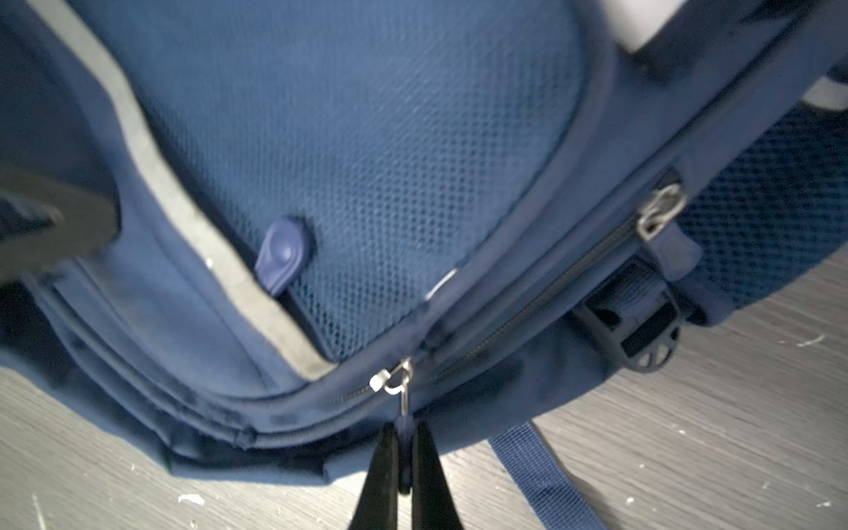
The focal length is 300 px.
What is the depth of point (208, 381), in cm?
8.9
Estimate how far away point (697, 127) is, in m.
0.070
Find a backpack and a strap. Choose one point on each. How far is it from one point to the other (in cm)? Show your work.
Backpack: pixel (310, 194), depth ≈ 7.1 cm
Strap: pixel (561, 506), depth ≈ 14.9 cm
Gap across the image ≈ 16.3 cm
Depth gap = 14.9 - 7.1 = 7.8 cm
Straight-line distance = sqrt(gap across the image^2 + depth gap^2) = sqrt(16.3^2 + 7.8^2) = 18.1 cm
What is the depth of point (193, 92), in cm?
8.3
